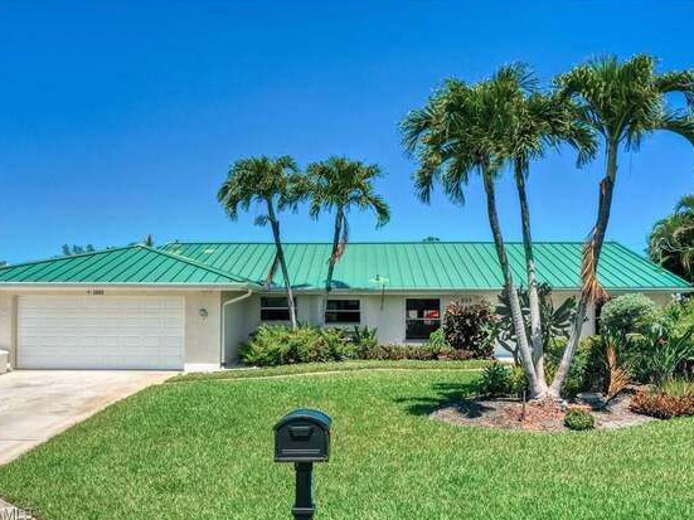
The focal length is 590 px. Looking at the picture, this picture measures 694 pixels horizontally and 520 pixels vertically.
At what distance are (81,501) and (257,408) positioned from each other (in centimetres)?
493

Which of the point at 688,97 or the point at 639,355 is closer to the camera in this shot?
the point at 688,97

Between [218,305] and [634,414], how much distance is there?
11566 millimetres

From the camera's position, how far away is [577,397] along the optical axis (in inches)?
442

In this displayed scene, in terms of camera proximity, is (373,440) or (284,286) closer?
(373,440)

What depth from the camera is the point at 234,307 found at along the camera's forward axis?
19.6 metres

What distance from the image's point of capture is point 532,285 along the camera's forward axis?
10.6 m

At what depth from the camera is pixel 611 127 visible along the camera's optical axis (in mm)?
9832

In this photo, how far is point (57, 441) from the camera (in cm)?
872

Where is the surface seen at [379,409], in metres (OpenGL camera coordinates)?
(0.57, -2.63, -10.41)

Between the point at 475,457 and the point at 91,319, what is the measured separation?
45.1ft

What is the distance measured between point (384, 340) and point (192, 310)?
266 inches

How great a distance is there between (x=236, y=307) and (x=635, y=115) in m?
13.9

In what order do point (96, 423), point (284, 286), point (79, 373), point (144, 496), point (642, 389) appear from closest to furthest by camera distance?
point (144, 496) → point (96, 423) → point (642, 389) → point (79, 373) → point (284, 286)

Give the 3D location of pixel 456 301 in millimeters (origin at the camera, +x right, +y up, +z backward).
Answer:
(3816, -1448, -20674)

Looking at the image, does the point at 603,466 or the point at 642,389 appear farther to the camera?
the point at 642,389

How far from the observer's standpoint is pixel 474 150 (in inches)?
401

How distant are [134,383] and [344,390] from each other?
19.2ft

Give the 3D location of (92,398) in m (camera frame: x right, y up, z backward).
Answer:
(-5.44, -2.96, -12.71)

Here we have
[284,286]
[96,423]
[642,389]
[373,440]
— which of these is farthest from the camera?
[284,286]

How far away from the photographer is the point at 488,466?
274 inches

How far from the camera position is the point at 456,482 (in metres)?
6.33

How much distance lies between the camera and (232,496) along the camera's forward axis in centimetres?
607
